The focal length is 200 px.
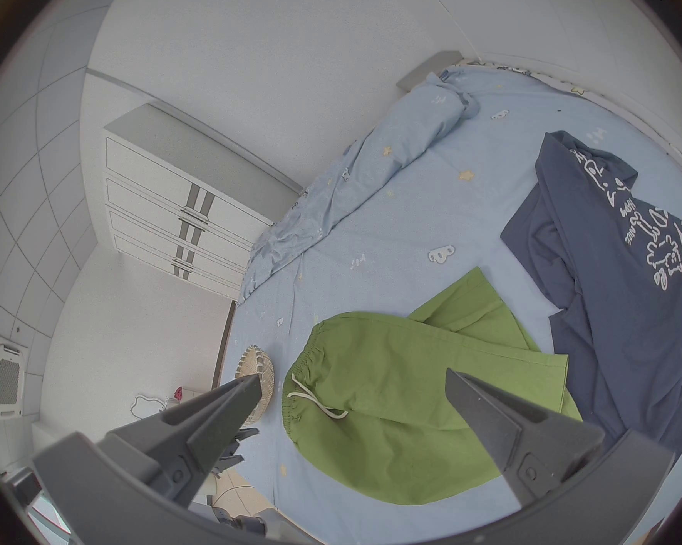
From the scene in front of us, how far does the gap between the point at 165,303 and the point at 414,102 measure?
3.43 meters

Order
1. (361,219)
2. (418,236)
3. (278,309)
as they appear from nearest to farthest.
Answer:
(418,236) → (361,219) → (278,309)

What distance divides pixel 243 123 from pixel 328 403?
1824mm

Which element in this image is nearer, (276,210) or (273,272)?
(273,272)

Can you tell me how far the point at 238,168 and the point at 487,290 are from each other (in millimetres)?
1748

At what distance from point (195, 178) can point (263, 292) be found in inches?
35.99

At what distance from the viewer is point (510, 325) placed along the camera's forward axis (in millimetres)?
205

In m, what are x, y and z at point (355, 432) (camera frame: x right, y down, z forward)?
(0.025, 0.287, 0.295)

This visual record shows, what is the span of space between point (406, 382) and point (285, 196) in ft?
5.56

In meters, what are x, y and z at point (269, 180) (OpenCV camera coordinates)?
(-0.614, -0.786, 1.572)

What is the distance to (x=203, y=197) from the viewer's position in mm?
1194

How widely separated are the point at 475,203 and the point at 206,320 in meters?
3.52

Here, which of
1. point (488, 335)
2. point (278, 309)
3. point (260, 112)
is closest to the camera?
point (488, 335)

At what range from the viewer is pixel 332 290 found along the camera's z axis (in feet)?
1.81

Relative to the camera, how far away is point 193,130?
3.849 feet

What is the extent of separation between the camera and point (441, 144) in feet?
1.51

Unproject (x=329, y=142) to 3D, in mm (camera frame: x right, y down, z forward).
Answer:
(-95, -1010, 1392)

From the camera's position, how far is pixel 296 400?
14.57 inches

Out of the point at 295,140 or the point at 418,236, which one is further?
the point at 295,140

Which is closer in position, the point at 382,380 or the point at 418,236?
the point at 382,380

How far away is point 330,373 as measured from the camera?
35.0 cm

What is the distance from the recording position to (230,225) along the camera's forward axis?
1.42 meters

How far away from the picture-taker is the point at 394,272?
41.2 cm
